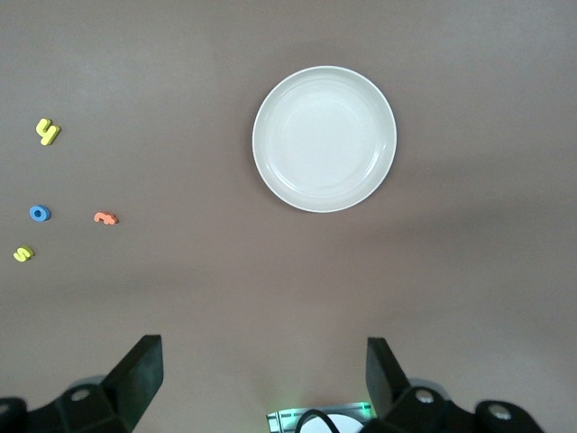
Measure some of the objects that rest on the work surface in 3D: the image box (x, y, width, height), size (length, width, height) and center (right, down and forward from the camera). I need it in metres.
- white plate: [252, 66, 145, 146], [0.194, 0.193, 0.018], [0.049, -0.104, 0.494] m

